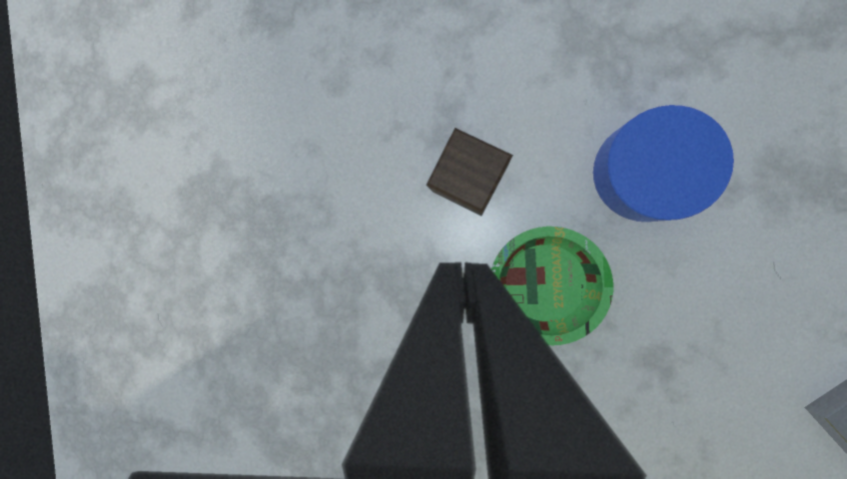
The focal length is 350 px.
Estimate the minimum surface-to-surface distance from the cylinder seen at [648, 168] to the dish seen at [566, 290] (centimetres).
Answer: 1.9
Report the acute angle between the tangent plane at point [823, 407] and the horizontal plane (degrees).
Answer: 90
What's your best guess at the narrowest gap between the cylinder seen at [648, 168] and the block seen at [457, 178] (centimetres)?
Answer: 4.1
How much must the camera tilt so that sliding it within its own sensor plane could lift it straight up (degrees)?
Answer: 81
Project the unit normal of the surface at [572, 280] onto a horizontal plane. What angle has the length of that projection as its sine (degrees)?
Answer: 0
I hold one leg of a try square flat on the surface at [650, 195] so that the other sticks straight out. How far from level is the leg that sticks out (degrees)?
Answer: 90
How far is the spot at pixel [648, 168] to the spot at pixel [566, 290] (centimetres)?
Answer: 6.5
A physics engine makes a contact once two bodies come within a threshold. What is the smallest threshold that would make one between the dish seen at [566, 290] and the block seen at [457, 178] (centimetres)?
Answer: 1.7
